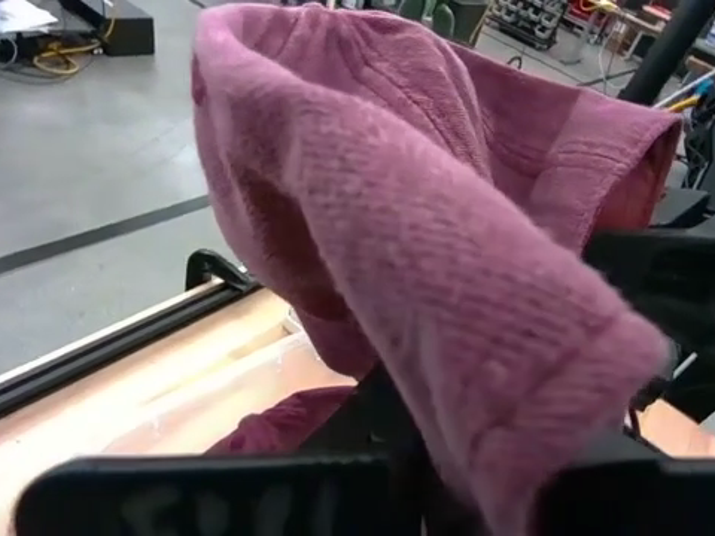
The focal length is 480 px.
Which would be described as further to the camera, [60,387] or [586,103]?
[60,387]

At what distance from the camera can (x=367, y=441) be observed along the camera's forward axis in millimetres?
62

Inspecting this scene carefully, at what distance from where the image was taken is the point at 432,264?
0.220 feet

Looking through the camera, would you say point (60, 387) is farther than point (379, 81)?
Yes

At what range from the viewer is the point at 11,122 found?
7.359 feet

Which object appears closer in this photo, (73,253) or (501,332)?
(501,332)

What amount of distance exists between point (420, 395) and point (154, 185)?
2.317 m

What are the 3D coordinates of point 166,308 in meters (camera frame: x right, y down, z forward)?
(-0.203, 0.044, 0.535)

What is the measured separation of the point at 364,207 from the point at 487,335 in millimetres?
27

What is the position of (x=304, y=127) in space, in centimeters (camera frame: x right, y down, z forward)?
(-0.9, -2.4, 8.3)

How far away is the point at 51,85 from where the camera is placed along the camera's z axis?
2571 millimetres

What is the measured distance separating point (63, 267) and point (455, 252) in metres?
1.909

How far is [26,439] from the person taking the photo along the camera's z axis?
0.411 meters

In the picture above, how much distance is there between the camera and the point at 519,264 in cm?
6.4

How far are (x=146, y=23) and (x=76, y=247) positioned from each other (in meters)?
1.844

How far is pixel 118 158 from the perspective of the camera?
7.397ft

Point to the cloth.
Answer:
(519, 402)

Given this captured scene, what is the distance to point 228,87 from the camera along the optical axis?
0.094m
